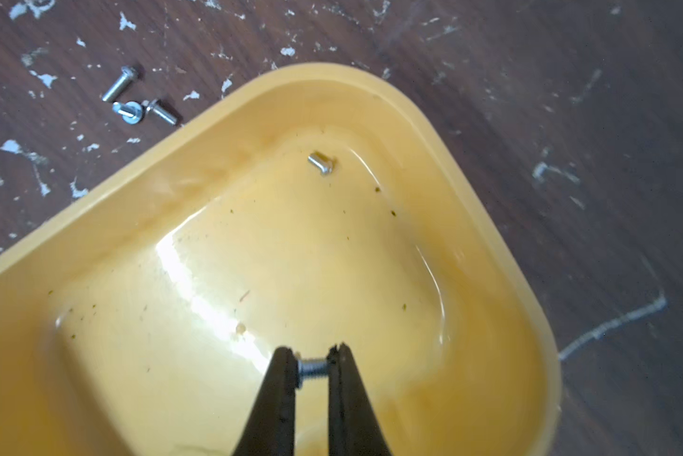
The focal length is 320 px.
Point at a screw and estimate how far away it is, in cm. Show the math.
Location: (130, 73)
Edge pixels: (102, 99), (133, 68)
Span in pixels = √((133 - 102)² + (99 - 68)²) = 44 px
Actual span ≈ 2.5 cm
Distance = focal length × actual span / span in pixels = 320 × 2.5 / 44 = 18.2 cm
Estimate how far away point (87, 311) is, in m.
0.19
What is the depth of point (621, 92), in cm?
16.9
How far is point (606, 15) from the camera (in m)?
0.17
